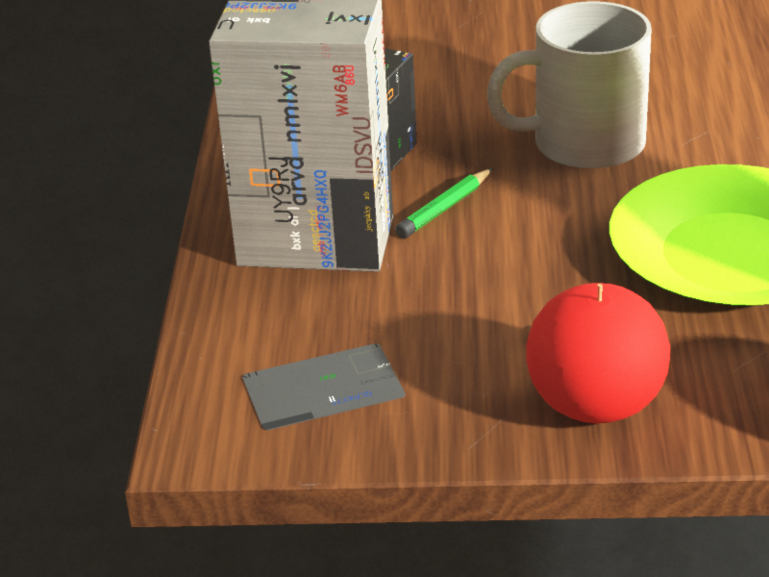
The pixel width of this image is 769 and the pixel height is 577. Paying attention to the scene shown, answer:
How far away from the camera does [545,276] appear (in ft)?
3.499

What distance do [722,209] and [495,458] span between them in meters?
0.283

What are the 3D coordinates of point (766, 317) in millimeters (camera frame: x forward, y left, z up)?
(1021, -233, -18)

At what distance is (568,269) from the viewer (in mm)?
1071

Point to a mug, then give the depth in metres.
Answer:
(584, 86), 1.131 metres

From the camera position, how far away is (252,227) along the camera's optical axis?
107.2 cm

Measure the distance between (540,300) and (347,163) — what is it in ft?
0.484

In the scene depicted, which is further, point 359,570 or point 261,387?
point 359,570

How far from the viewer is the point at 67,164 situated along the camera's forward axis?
2613 millimetres

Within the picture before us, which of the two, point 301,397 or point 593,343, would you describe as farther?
point 301,397

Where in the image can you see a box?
(305,132)

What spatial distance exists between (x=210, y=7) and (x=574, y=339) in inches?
87.96

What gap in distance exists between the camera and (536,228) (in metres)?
1.111

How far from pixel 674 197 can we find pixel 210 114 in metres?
0.360

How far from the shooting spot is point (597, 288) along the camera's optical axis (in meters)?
0.931

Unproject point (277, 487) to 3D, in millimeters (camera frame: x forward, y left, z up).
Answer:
(920, 59, -109)

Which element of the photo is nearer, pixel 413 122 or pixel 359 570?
pixel 413 122

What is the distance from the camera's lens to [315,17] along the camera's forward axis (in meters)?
1.012

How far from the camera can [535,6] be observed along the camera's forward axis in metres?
1.374
